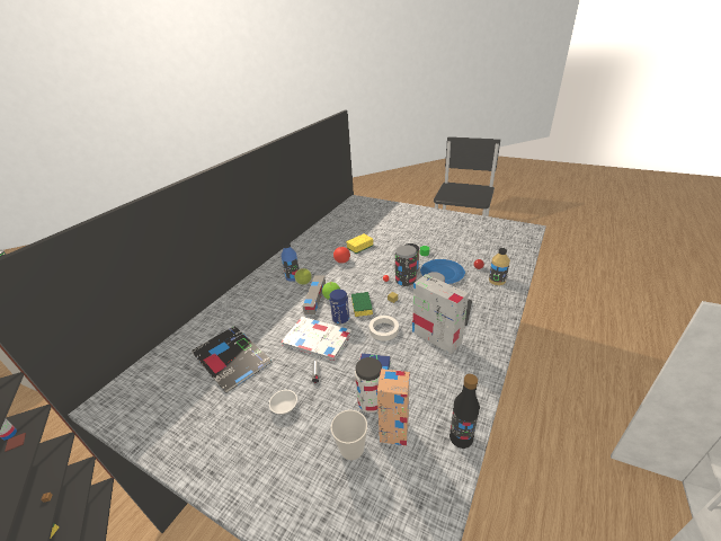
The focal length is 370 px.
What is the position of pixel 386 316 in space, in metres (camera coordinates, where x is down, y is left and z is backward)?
(0.164, -0.095, -1.337)

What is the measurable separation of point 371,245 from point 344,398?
2.815 feet

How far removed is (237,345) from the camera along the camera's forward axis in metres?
1.275

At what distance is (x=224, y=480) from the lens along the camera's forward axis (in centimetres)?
91.2

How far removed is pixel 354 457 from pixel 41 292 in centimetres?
91.2

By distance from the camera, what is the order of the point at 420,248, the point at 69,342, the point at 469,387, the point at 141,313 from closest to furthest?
the point at 469,387
the point at 69,342
the point at 141,313
the point at 420,248

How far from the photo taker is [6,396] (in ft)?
4.062

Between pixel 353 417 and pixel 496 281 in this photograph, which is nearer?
pixel 353 417

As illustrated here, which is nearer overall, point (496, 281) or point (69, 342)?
point (69, 342)

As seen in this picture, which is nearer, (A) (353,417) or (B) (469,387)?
(B) (469,387)

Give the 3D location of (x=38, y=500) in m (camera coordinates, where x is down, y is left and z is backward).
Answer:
(0.813, 1.135, -1.312)

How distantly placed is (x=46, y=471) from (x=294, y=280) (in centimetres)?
116.4

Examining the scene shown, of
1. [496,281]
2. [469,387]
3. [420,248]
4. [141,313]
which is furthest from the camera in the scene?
[420,248]

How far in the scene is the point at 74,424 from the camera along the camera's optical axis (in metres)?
1.122

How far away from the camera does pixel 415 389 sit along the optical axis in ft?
3.608

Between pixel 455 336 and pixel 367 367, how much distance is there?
341 millimetres

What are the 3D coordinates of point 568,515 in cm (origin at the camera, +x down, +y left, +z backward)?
(99.7, -84.5, -151.3)

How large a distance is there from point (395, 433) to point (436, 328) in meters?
0.378

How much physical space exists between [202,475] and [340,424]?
0.364m

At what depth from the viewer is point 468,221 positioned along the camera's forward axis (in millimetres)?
1944

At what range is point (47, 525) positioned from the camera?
124.4 cm

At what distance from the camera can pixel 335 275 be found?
1.608 m

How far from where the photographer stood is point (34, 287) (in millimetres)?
952
